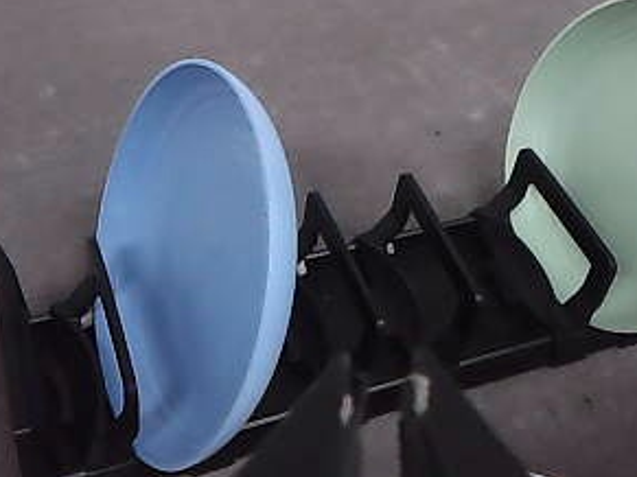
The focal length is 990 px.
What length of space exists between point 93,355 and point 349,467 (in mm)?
470

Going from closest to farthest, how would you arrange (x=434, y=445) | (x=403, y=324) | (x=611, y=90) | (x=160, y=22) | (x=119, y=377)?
(x=434, y=445) < (x=119, y=377) < (x=403, y=324) < (x=611, y=90) < (x=160, y=22)

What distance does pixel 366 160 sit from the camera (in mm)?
710

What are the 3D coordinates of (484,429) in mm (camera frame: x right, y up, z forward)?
(17, -20, 105)

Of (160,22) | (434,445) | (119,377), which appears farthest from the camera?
(160,22)

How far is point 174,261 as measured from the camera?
54.3 centimetres

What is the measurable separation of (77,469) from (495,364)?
0.234m

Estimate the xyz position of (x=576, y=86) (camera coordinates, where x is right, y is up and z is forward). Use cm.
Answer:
(16.6, 9.7, 62.5)

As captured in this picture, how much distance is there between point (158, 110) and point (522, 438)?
0.271m

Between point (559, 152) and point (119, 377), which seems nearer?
point (119, 377)

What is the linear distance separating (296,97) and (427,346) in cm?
26.7

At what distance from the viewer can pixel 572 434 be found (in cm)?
56.8

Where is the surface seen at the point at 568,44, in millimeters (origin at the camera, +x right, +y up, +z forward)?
(158, 122, 612)

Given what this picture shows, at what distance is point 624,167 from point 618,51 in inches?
2.84

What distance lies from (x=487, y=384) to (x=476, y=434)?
0.494 meters

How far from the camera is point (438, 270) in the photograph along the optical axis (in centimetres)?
60.8

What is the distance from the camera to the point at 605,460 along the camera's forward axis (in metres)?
0.557

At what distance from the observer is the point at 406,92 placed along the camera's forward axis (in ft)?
2.510

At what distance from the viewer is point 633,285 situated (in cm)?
58.3

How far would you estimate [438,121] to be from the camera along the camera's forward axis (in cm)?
74.5

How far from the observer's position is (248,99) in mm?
449

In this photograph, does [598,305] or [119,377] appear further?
[598,305]
